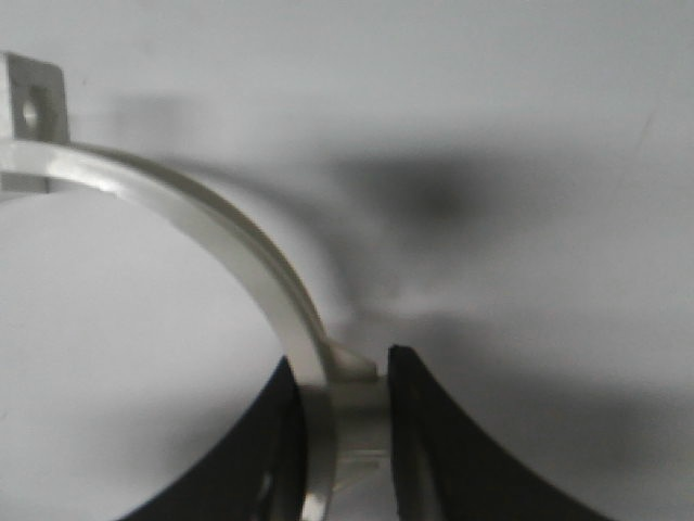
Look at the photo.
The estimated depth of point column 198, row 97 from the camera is 14 cm.
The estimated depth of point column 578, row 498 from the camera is 15 cm.
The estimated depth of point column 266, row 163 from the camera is 15 cm.
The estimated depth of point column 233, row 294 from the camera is 15 cm.
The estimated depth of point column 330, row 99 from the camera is 15 cm.
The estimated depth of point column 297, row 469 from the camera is 9 cm.
